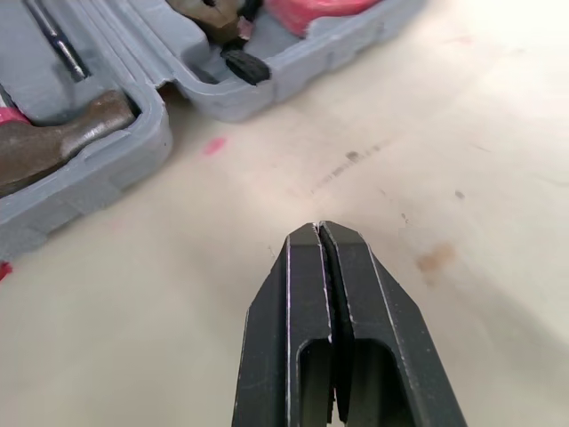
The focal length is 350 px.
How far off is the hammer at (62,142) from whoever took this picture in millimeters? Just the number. 106
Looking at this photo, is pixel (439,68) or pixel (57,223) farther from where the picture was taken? pixel (439,68)
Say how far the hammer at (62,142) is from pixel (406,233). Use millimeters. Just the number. 112
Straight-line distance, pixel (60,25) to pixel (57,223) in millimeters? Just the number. 83
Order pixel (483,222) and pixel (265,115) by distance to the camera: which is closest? pixel (483,222)
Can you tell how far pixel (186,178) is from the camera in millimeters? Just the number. 120
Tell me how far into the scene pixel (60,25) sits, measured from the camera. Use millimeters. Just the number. 133
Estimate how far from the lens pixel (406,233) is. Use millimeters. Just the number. 109
